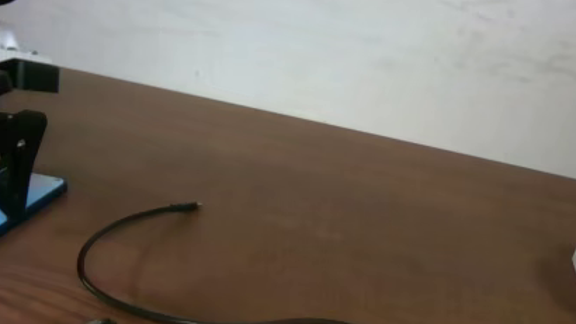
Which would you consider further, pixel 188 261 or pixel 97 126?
pixel 97 126

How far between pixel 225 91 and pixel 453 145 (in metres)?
0.331

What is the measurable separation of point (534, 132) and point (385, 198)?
9.36 inches

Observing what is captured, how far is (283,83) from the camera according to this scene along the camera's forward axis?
642mm

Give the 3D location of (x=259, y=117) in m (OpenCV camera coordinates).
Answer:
(-0.038, -0.062, 0.645)

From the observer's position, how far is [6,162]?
0.350 m

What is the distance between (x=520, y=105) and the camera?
1.794 ft

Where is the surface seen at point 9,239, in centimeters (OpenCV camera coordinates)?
(-21.7, 6.1, 38.0)

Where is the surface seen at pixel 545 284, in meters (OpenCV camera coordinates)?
(0.225, 0.107, 0.370)

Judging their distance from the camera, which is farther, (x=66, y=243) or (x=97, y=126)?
(x=97, y=126)

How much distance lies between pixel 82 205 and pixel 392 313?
0.939ft

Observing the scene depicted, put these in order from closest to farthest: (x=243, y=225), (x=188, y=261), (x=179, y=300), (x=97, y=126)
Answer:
(x=179, y=300), (x=188, y=261), (x=243, y=225), (x=97, y=126)

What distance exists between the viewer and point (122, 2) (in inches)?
26.48

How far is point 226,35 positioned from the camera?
25.22 inches

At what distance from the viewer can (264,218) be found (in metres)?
0.430

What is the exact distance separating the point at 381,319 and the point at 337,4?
0.399 m

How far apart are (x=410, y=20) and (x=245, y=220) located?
32.3cm

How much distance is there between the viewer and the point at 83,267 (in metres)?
0.353

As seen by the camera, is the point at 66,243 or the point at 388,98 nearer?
the point at 66,243

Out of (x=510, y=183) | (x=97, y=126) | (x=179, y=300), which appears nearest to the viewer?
(x=179, y=300)

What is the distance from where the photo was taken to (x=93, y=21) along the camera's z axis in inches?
27.60

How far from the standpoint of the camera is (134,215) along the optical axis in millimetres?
415

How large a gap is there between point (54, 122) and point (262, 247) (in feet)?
1.096
